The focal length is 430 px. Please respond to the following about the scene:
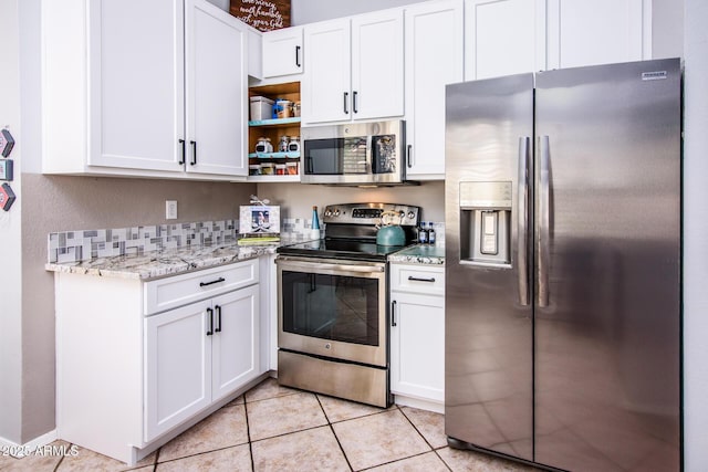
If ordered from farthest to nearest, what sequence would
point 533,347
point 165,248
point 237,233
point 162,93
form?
point 237,233, point 165,248, point 162,93, point 533,347

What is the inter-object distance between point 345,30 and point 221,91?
815 mm

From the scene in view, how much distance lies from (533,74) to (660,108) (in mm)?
458

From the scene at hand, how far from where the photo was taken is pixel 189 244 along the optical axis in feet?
8.96

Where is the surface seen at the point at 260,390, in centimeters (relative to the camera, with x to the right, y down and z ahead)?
(-56, 93, 257)

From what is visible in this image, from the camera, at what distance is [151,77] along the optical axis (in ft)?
6.72

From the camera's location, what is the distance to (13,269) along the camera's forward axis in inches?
73.2

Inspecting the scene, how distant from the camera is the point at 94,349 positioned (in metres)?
1.90

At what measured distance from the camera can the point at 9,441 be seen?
1909 millimetres

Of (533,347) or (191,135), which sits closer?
(533,347)

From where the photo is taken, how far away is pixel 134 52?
1.96 meters

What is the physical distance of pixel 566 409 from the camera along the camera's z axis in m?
1.69

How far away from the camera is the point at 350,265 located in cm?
233

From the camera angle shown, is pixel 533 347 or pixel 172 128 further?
pixel 172 128

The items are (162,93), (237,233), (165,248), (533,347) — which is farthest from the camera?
(237,233)

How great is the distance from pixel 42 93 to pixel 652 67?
2468mm

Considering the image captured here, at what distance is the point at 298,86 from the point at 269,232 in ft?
3.28

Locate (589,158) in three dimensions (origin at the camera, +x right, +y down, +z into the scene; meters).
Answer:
(0.89, -0.29, 1.62)

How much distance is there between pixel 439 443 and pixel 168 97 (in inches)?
84.6

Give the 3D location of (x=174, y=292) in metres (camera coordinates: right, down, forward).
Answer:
(-0.81, 0.25, 1.93)

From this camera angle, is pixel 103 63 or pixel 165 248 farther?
pixel 165 248

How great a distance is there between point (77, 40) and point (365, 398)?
2.17m

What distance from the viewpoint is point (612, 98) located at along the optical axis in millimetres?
1571
